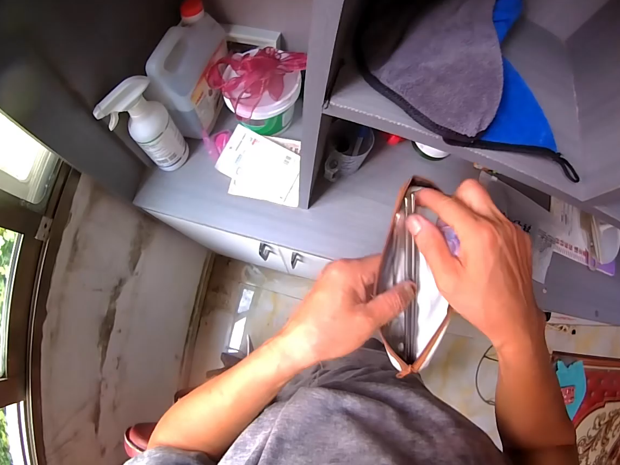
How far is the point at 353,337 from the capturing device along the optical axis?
249 millimetres

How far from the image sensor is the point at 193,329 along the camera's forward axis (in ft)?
3.908

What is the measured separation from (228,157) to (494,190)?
0.512 metres

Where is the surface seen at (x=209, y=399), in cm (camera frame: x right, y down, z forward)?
(-9.9, 15.2, 27.4)

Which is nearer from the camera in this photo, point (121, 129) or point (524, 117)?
point (524, 117)

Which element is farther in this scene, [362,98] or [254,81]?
[254,81]

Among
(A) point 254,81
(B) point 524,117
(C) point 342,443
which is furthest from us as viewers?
(A) point 254,81

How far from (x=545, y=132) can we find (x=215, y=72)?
46.5 centimetres

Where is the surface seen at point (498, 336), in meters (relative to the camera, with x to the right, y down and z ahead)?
(0.139, 0.078, 0.211)

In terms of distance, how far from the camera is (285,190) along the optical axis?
565 millimetres

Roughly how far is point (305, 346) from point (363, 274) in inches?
2.91

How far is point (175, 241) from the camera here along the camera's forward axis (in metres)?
0.917

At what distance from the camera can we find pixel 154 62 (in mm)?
384

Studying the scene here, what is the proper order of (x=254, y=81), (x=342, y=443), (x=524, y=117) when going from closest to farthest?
1. (x=342, y=443)
2. (x=524, y=117)
3. (x=254, y=81)

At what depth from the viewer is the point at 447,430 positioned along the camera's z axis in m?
0.238

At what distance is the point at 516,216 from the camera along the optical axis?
0.544 meters

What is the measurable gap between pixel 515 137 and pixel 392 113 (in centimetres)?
11.5

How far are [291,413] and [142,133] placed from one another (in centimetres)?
42.9

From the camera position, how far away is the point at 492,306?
0.684ft

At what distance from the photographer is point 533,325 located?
0.679ft

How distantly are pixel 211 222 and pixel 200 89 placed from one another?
0.228 metres

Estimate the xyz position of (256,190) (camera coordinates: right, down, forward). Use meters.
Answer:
(-0.094, -0.072, 0.569)
